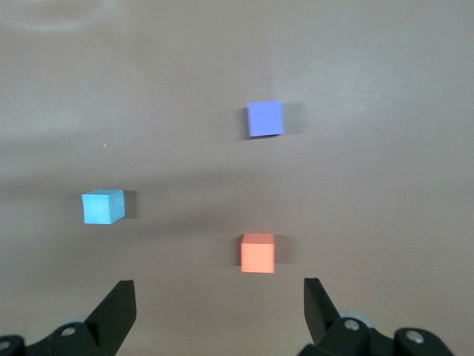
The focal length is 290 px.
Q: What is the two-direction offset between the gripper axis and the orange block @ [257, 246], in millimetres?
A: 51 mm right; 117 mm down
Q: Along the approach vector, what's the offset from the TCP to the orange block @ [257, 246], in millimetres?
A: About 386 mm
